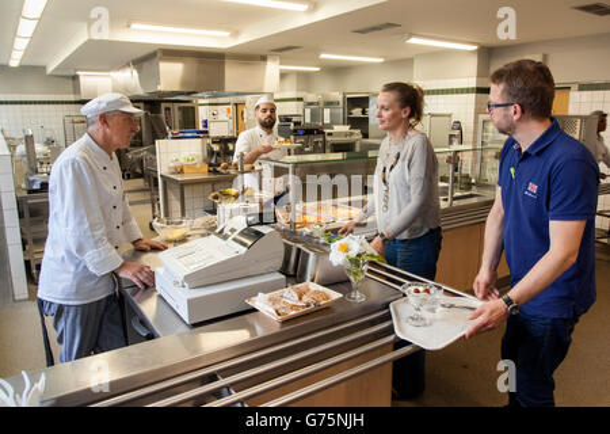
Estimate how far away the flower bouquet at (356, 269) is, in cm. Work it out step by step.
Opposite edges: (337, 239), (365, 299)
True size ≈ 22.5 cm
Size in pixels = √((365 - 337)² + (299 - 239)²) = 66 px
Focal length ≈ 450 px
Distance from the camera = focal length · true size / size in pixels = 450 · 22.5 / 66 = 153.4 cm
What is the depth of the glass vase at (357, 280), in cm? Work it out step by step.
Opposite edges: (356, 257), (354, 302)
True size ≈ 15.3 cm
Size in pixels = √((356 - 354)² + (302 - 257)²) = 45 px
Distance from the camera = focal length · true size / size in pixels = 450 · 15.3 / 45 = 153.0 cm
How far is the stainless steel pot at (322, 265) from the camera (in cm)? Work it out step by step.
Opposite edges: (296, 275), (347, 275)
True size ≈ 19.4 cm
Size in pixels = 347 - 296 = 51 px
Distance from the camera = focal length · true size / size in pixels = 450 · 19.4 / 51 = 171.2 cm
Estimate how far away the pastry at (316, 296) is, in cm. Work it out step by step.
Opposite edges: (304, 293), (329, 300)
True size ≈ 8.7 cm
Size in pixels = √((329 - 304)² + (300 - 293)²) = 26 px
Distance from the camera = focal length · true size / size in pixels = 450 · 8.7 / 26 = 150.6 cm
